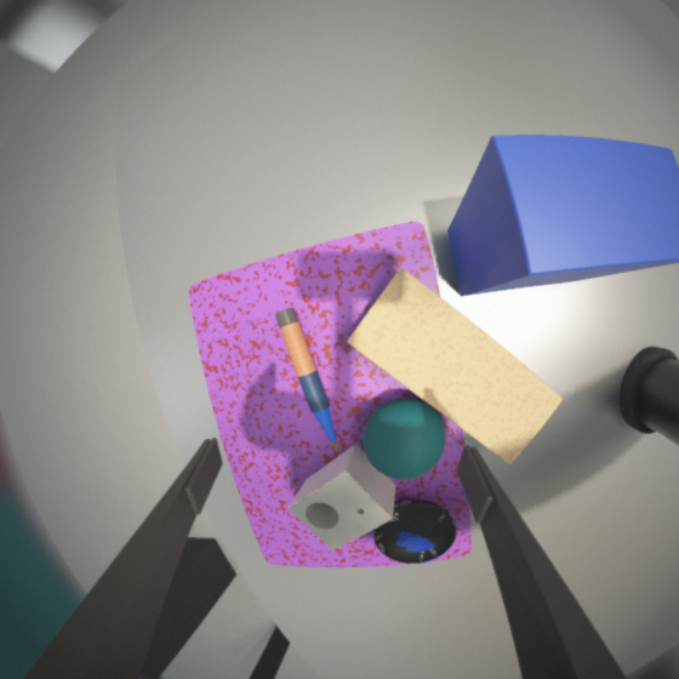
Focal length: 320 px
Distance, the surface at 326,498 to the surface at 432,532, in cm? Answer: 13
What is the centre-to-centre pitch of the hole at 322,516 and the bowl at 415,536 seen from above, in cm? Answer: 9
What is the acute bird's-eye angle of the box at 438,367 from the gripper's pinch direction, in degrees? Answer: 34
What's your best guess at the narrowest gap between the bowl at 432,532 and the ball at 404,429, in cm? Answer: 4
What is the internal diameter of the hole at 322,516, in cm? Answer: 3
